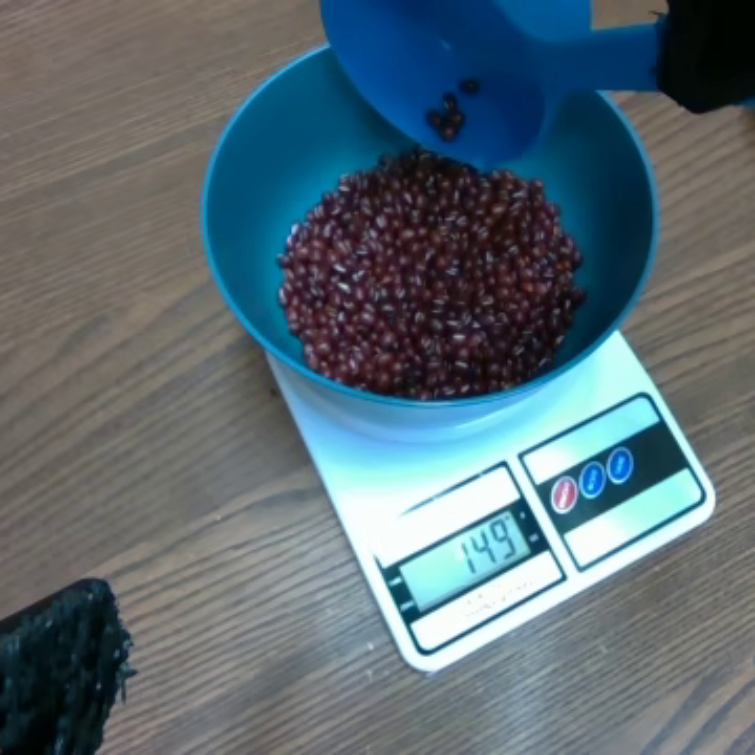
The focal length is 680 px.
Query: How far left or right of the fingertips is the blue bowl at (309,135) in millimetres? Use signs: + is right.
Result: -64
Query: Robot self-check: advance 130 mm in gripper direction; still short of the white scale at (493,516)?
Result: Yes.
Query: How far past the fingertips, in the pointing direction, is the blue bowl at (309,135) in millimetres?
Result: 238
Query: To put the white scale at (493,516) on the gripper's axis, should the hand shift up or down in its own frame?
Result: down
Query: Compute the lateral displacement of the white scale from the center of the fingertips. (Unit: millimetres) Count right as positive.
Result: 15
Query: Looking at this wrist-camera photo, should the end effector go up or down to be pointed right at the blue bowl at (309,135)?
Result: up
